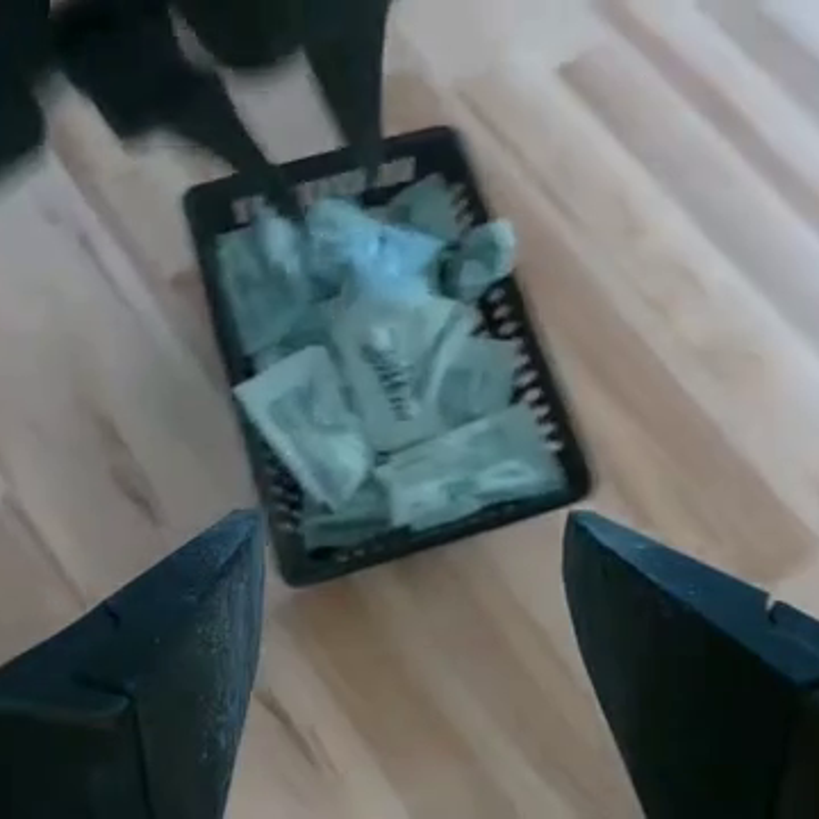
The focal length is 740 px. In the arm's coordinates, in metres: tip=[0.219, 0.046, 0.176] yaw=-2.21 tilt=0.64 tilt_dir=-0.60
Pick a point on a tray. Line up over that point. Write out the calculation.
Tray: at (376, 365)
Where the gripper would land: (395, 589)
Gap right in the picture ~ -0.008 m
Gap up in the picture ~ 0.079 m
Picture right, in the arm's axes = (cos(yaw), sin(yaw)) = (cos(-2.21), sin(-2.21)) = (-0.597, -0.803)
Picture up, in the arm's axes = (-sin(yaw), cos(yaw)) = (0.803, -0.597)
Move = gap right * picture right + gap up * picture up = -0.008 * (-0.597, -0.803) + 0.079 * (0.803, -0.597) = (0.068, -0.041) m
Target = tip + move = (0.219, 0.046) + (0.068, -0.041) = (0.287, 0.005) m
Distance to move = sqrt(0.068**2 + (-0.041)**2) = 0.079 m
Lined up before moving (within 0.02 m)? 0.079 >= 0.02, so no
